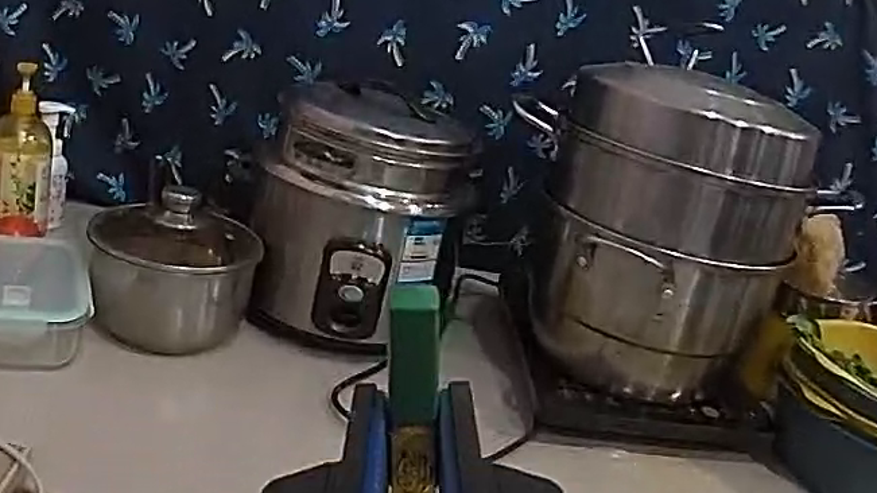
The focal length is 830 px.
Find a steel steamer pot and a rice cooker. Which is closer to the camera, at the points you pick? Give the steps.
Steel steamer pot: pixel (682, 182), depth ≈ 75.7 cm
Rice cooker: pixel (360, 200), depth ≈ 84.3 cm
Depths: 75.7 < 84.3
Answer: steel steamer pot
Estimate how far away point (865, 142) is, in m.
1.060
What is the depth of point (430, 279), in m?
0.902
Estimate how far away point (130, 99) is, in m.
1.133
